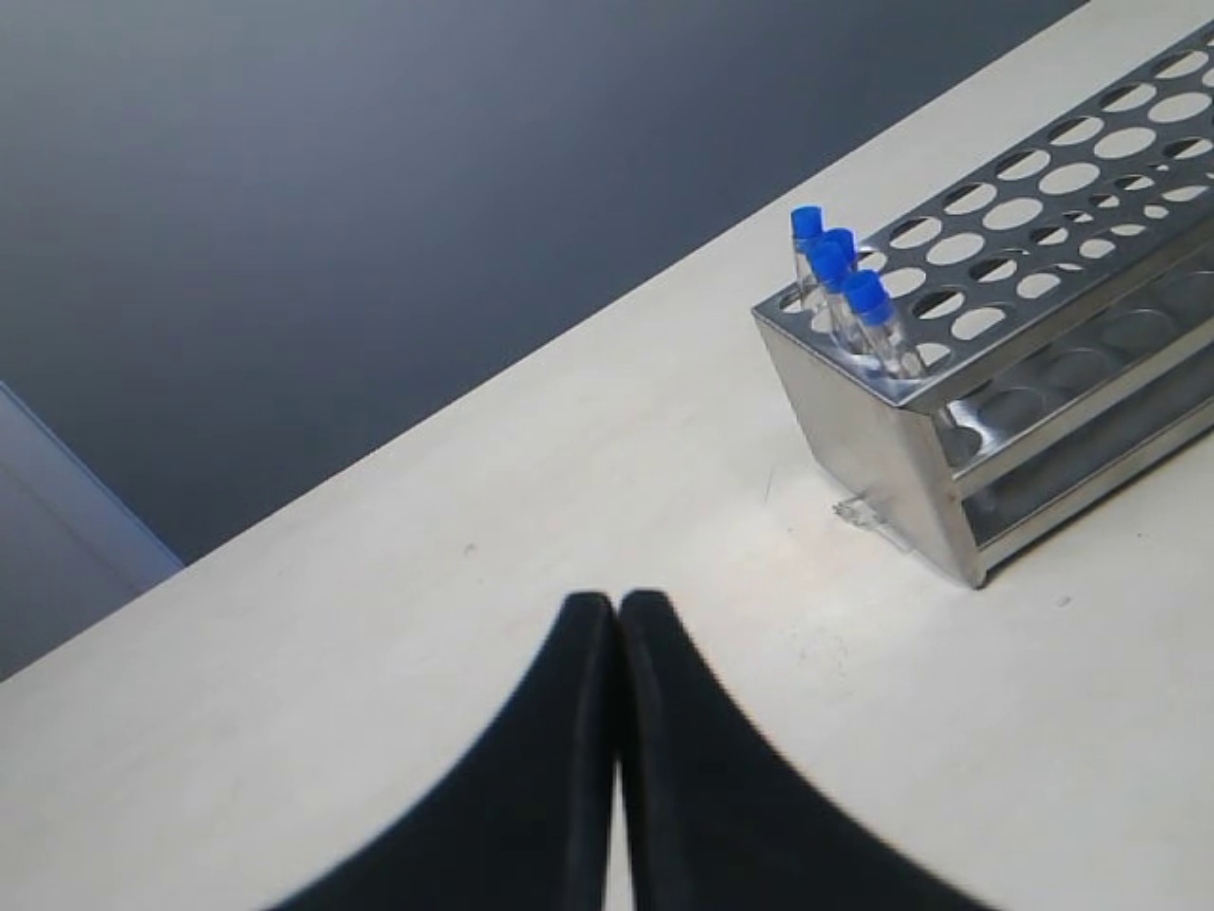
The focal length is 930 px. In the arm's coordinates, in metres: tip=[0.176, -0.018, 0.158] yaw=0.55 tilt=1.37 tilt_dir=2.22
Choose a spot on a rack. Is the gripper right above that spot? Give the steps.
Rack: pixel (892, 446)
Going straight down, the gripper lands: below the picture
Offset right in the picture ≈ 0.048 m
Offset up in the picture ≈ 0.191 m
Picture right, in the arm's axes = (cos(yaw), sin(yaw)) = (cos(0.55), sin(0.55)) = (0.853, 0.523)
Picture up, in the arm's axes = (-sin(yaw), cos(yaw)) = (-0.523, 0.853)
Move = offset right × picture right + offset up × picture up = 0.048 × (0.853, 0.523) + 0.191 × (-0.523, 0.853) = (-0.059, 0.188) m
New position = tip + move = (0.176, -0.018) + (-0.059, 0.188) = (0.117, 0.170) m
Distance to move = √((-0.059)² + 0.188²) = 0.197 m
Lined up (within 0.02 m)? 0.197 ≥ 0.02, so no
